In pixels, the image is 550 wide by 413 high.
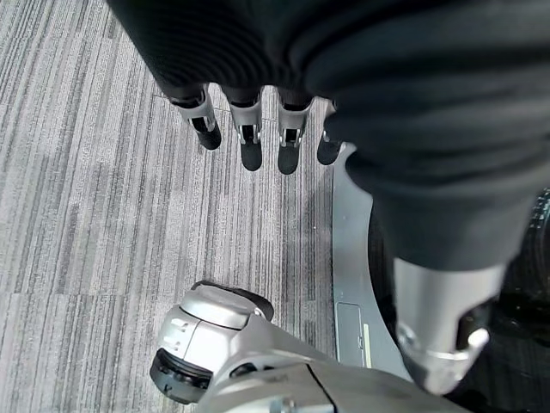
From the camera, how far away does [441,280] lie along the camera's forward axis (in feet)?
0.221

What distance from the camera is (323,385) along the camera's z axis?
0.452 feet

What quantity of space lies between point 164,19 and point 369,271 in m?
0.495

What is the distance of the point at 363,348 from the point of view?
20.17 inches

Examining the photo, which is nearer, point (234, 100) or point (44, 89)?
point (234, 100)

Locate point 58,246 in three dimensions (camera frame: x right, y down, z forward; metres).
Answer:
(-0.408, 0.042, 0.495)

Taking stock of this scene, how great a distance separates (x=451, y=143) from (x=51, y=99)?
0.729 meters

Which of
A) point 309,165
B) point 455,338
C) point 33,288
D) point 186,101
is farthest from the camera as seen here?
point 309,165

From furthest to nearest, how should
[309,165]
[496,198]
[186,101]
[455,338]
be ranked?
[309,165] > [186,101] > [455,338] > [496,198]

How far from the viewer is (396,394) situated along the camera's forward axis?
0.424 ft

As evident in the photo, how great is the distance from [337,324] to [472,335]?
0.576 m

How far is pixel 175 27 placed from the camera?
0.220 feet

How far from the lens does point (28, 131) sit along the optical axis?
0.514 m

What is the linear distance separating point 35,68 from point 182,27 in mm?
717

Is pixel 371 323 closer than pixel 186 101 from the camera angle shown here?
No

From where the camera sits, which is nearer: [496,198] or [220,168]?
[496,198]

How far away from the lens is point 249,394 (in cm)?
13.5

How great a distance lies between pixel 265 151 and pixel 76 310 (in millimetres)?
499

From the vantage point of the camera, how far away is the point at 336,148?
174 millimetres

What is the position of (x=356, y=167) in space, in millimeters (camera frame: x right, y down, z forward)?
(19, -14, 68)

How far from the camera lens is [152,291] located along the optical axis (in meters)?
0.526

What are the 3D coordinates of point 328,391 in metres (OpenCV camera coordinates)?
(0.024, 0.082, 0.132)

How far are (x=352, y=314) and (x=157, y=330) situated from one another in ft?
1.262
